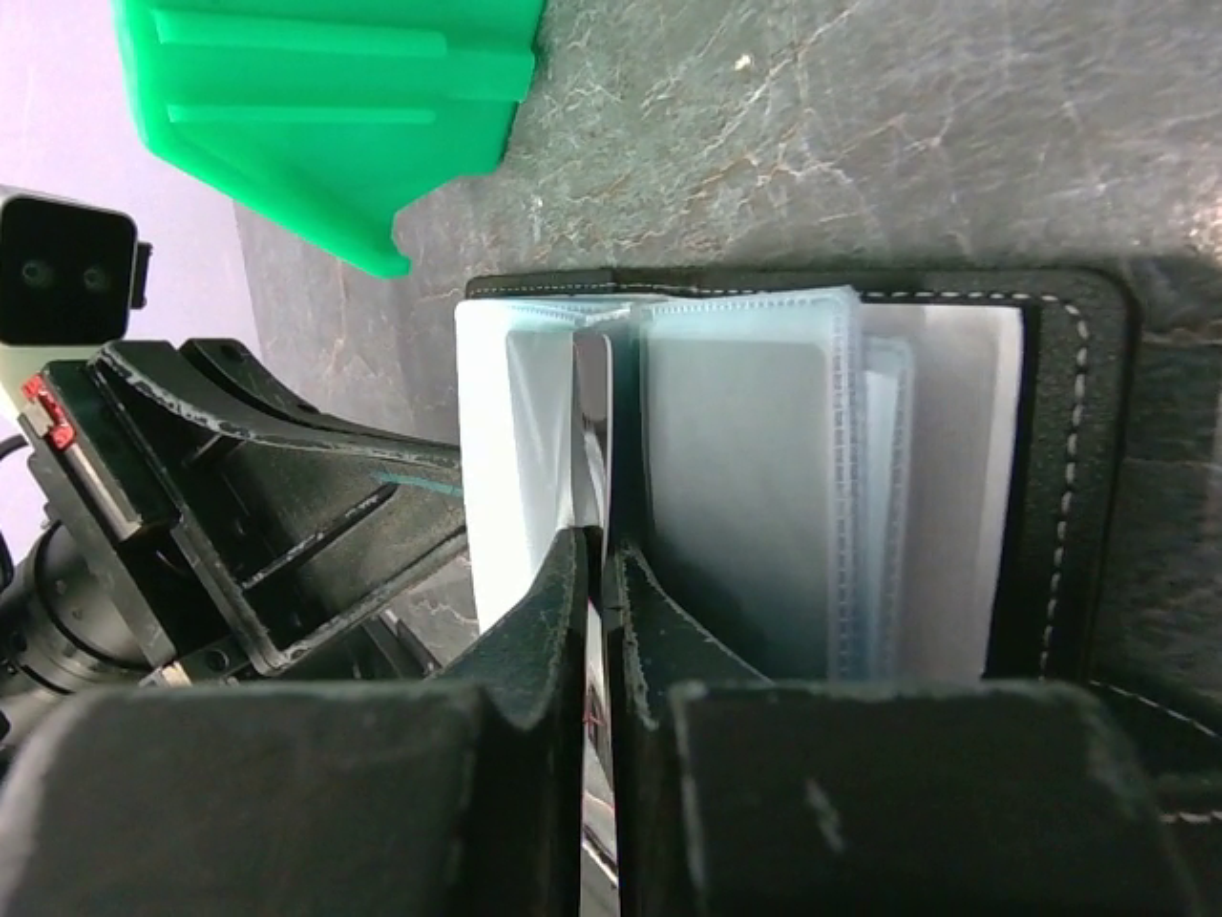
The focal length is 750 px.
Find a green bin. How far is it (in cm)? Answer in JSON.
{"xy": [325, 113], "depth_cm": 14.0}
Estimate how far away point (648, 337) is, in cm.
12.8
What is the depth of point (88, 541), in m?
0.194
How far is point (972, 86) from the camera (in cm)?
8.7
